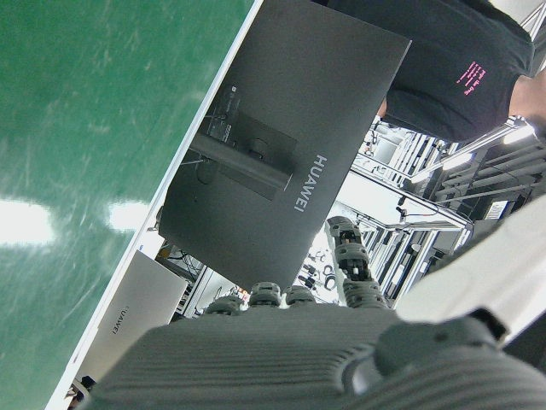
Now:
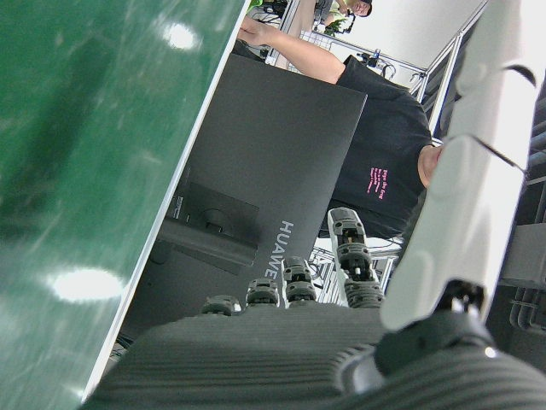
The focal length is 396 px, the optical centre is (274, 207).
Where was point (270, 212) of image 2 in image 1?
[306, 146]
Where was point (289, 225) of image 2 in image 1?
[323, 160]
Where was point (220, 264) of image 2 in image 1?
[258, 189]
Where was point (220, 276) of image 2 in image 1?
[256, 200]
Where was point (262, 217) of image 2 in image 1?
[299, 150]
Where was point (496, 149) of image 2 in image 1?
out of view
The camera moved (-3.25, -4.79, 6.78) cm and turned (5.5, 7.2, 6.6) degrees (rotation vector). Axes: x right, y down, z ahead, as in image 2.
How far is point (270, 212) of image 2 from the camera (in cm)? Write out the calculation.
Match in image 1: (306, 146)
Lens distortion: small
Corrected for the turn = (306, 146) rotated by (-5.5, -7.2, -6.6) degrees = (251, 184)
Parallax in y = 184 − 212 = -28 px
Pixels from centre = 184 − 207 = -23 px
Depth = (focal length × move down − pixels from centre × move ahead) ÷ parallax = (396 × (-4.79) − (-23) × 6.78) ÷ (-28) = (-1896.84 − (-155.94)) ÷ (-28) = -1740.9 ÷ (-28) = 62.2 cm
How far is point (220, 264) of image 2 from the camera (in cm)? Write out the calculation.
Match in image 1: (258, 189)
Lens distortion: small
Corrected for the turn = (258, 189) rotated by (-5.5, -7.2, -6.6) degrees = (208, 232)
Parallax in y = 232 − 264 = -32 px
Pixels from centre = 232 − 207 = 25 px
Depth = (focal length × move down − pixels from centre × move ahead) ÷ parallax = (396 × (-4.79) − 25 × 6.78) ÷ (-32) = (-1896.84 − 169.5) ÷ (-32) = -2066.34 ÷ (-32) = 64.6 cm
